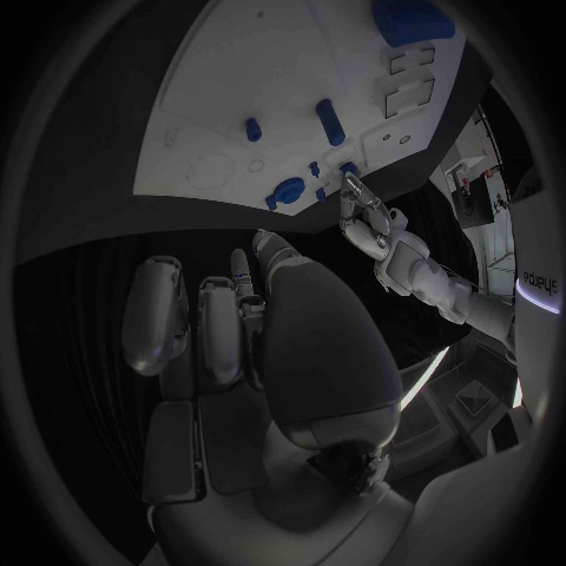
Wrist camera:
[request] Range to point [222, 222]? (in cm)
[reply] 34.9 centimeters.
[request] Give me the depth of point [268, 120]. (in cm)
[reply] I'd say 12.6 centimeters.
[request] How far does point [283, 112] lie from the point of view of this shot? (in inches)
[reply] Depth: 4.8 inches.
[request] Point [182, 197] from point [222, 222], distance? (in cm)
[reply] 14.7 centimeters or so.
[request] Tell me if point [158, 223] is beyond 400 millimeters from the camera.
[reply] no
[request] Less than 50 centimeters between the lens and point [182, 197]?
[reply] yes
